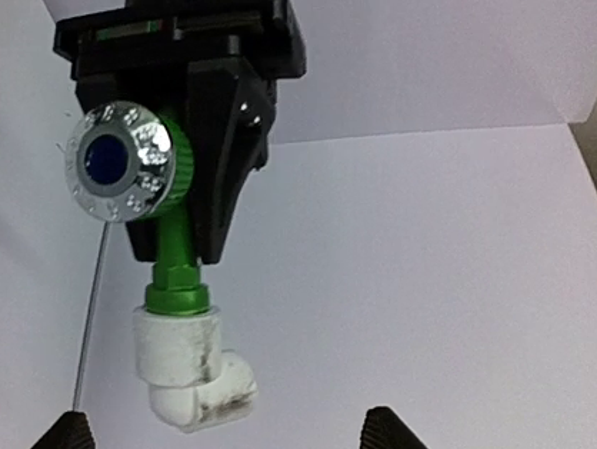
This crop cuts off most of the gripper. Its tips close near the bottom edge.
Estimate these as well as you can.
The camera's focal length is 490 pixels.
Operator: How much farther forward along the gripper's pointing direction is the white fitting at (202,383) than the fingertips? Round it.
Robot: About 7cm
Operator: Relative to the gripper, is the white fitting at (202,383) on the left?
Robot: Yes
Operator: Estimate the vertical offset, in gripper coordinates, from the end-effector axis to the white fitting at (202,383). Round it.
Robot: Down by 7cm
